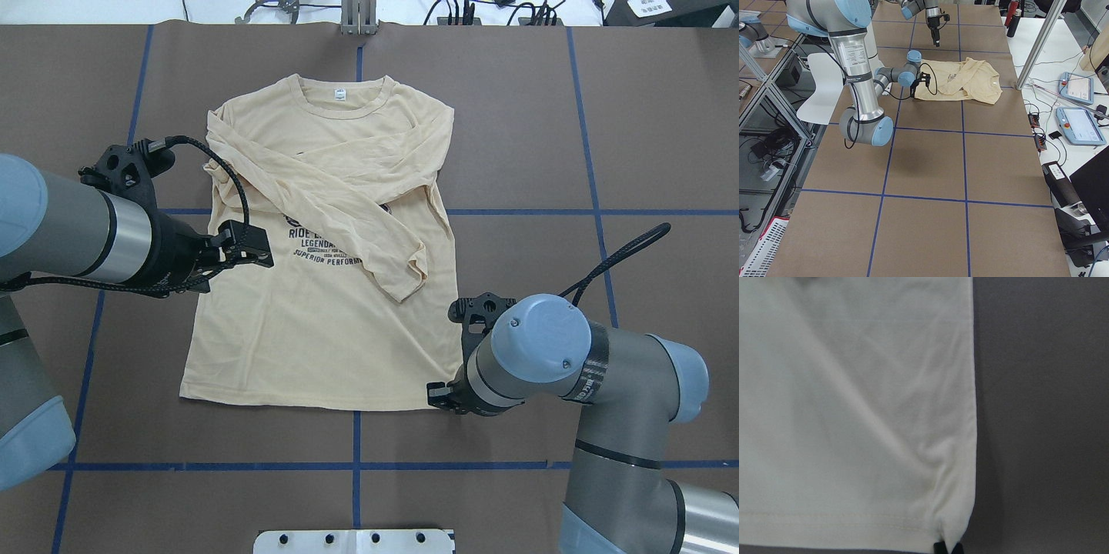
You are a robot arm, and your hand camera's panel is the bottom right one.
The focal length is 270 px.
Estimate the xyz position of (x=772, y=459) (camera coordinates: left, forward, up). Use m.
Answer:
(0.093, 0.164, -0.028)

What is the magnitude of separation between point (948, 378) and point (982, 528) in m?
0.091

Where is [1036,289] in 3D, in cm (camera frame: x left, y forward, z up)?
(-6.1, 14.6, 6.9)

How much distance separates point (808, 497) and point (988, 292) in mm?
161

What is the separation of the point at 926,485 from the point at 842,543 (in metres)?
0.065

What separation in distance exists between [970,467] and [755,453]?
13.1 cm

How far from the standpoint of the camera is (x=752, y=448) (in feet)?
0.539

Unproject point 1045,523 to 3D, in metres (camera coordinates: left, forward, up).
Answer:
(-0.070, 0.156, -0.064)

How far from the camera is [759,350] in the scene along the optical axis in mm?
158

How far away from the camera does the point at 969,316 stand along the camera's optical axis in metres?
0.148

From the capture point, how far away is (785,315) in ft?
0.508

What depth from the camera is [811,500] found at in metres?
0.165

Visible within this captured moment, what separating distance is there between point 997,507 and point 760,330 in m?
0.174

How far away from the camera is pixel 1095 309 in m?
0.144

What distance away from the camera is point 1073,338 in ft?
0.480

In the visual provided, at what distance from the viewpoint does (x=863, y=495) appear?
16.1 cm

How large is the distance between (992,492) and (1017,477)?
0.017m

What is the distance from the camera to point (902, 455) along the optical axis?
0.157 metres
